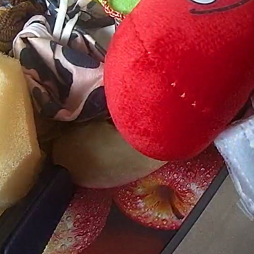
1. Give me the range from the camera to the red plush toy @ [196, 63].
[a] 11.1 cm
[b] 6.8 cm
b
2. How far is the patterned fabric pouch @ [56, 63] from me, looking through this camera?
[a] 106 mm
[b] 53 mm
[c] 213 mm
a
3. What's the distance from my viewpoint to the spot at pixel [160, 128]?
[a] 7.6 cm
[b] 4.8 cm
a
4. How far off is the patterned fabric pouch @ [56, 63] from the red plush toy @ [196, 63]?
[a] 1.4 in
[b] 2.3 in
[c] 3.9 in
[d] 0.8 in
b
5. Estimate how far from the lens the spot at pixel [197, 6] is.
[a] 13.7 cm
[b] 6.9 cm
b
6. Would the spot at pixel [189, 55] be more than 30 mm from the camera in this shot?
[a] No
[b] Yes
b
